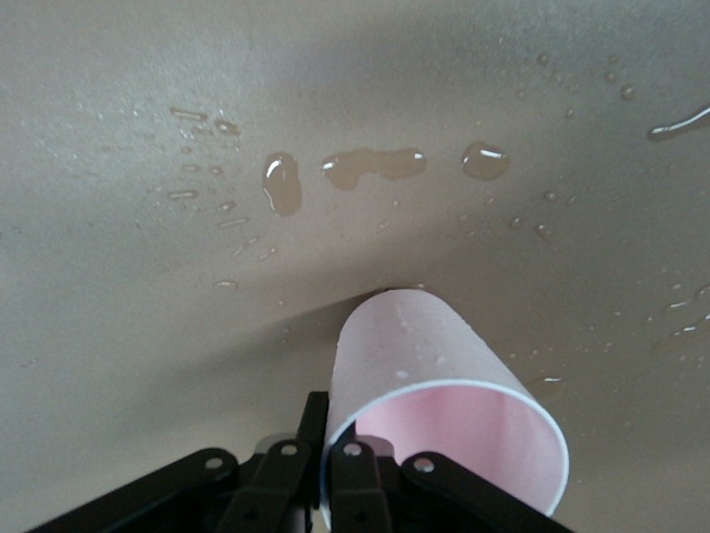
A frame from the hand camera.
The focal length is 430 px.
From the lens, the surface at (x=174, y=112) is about 16 cm away.
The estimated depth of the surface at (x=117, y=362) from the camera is 21 cm.
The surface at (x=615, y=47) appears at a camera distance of 16 cm.
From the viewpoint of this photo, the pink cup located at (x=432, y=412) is 20 cm away.
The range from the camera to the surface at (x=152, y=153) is 17 cm.
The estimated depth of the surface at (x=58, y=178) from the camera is 17 cm.
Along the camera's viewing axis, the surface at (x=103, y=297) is 19 cm out.
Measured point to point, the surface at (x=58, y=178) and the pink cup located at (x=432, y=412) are 19 cm apart.
